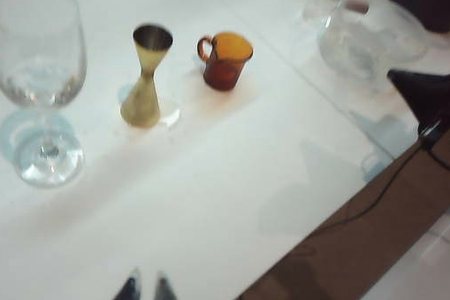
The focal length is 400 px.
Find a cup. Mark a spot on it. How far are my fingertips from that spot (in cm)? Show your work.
Where the fingertips would meet: pixel (146, 293), depth ~ 9.5 cm
Cup: pixel (232, 50), depth ~ 54.8 cm
Forward = object depth - fingertip depth = 54.8 - 9.5 = 45.3 cm
Right of the fingertips ~ 7.3 cm
Down from the fingertips ~ -14.9 cm
Total distance = sqrt(forward**2 + right**2 + down**2) = sqrt(45.3**2 + 7.3**2 + (-14.9)**2) = 48.2 cm
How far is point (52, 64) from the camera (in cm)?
31.3
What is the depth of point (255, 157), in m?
0.516
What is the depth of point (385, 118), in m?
0.615
